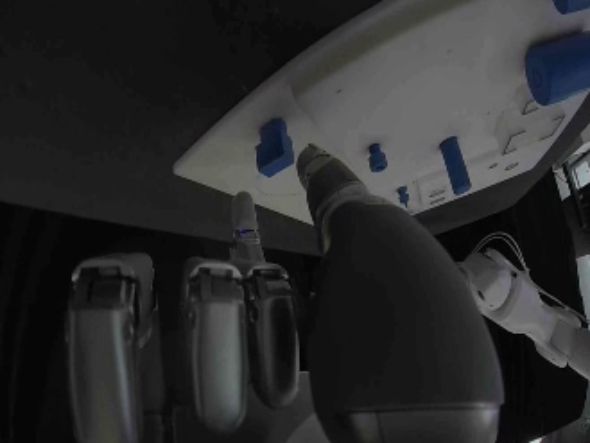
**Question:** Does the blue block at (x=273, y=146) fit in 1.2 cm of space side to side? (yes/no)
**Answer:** No.

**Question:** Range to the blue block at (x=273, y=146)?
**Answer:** It's about 140 mm away.

